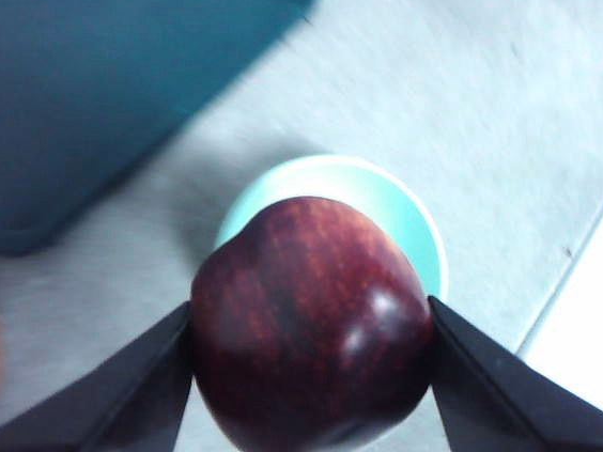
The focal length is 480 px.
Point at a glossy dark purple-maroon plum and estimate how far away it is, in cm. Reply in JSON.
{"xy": [312, 324], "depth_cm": 9.4}
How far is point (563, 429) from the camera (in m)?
0.069
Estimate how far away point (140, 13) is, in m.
0.312
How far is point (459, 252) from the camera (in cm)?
32.5
